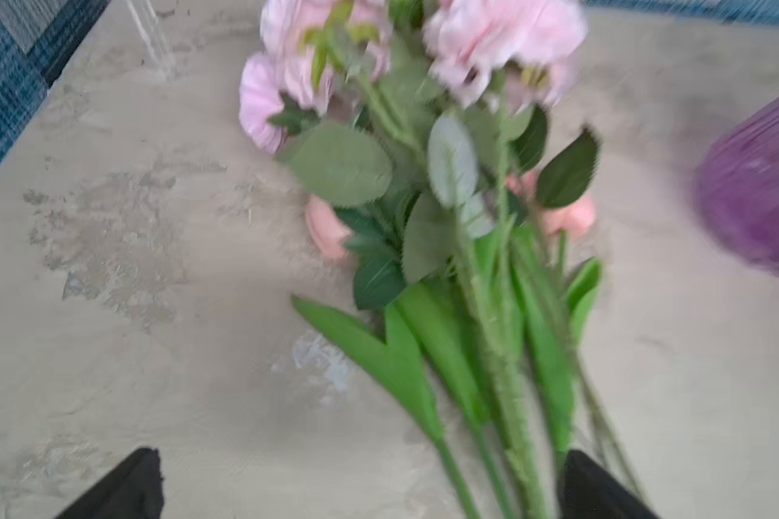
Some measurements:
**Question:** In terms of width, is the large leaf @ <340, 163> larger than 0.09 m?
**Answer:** No

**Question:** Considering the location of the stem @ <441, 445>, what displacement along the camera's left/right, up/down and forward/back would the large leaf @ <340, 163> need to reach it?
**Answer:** 0.052 m right, 0.137 m down and 0.024 m back

